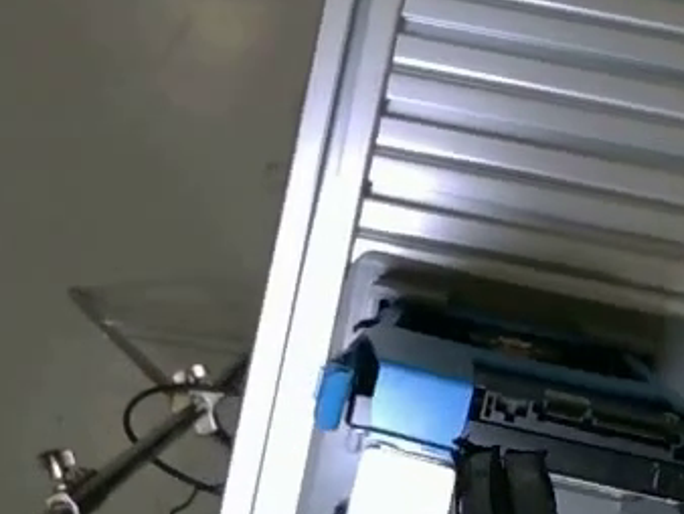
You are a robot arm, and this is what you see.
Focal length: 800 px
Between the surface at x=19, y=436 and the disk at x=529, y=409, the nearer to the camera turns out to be the disk at x=529, y=409.
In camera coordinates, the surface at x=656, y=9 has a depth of 35.2 cm.
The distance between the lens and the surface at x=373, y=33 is 37.2 cm.
